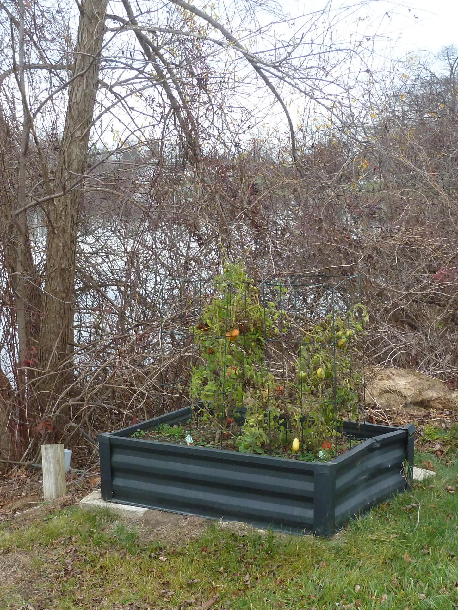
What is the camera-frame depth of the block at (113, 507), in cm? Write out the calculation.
Edges: (83, 497), (146, 511)
True span across the line of sight ≈ 30.9 cm
Span in pixels = sqrt((146 - 83)^2 + (511 - 497)^2) = 65 px
Focal length ≈ 1020 px
Distance from the camera = focal length * true span / span in pixels = 1020 * 30.9 / 65 = 484.9 cm
